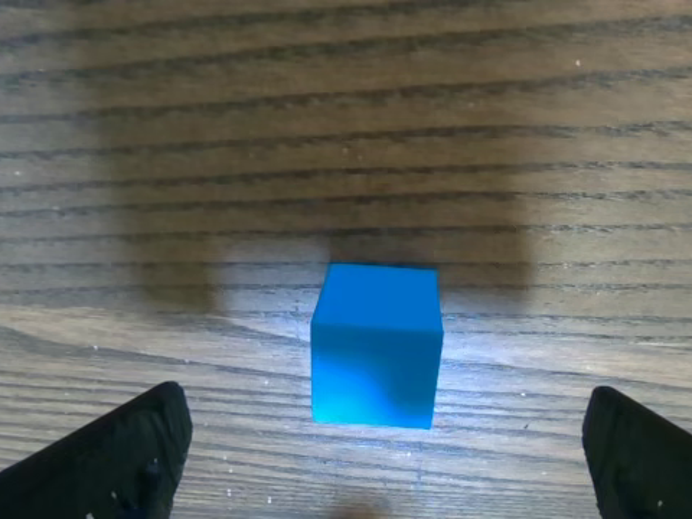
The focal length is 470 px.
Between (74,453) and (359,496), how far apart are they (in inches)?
3.94

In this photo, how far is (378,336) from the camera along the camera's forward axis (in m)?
0.092

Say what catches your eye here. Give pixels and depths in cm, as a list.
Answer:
- blue cube (376, 346): 9.2 cm

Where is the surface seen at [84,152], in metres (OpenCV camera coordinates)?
(-0.058, -0.024, 0.110)

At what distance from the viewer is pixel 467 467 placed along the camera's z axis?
13.9 cm

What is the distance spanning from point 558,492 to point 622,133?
10.9cm

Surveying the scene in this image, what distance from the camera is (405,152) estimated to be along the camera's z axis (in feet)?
0.333

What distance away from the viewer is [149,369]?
0.135 m

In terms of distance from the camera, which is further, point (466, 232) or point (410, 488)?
point (410, 488)

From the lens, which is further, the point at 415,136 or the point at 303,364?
the point at 303,364

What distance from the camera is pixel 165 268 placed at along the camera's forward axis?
0.397 feet

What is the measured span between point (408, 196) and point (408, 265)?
17 mm

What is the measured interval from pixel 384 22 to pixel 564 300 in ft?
0.249

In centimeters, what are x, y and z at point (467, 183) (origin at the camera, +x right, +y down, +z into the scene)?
(2.7, -1.7, 10.3)

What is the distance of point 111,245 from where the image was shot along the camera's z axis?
120 millimetres

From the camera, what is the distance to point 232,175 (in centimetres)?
10.8

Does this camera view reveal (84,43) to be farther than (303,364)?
No

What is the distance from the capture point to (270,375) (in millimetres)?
131
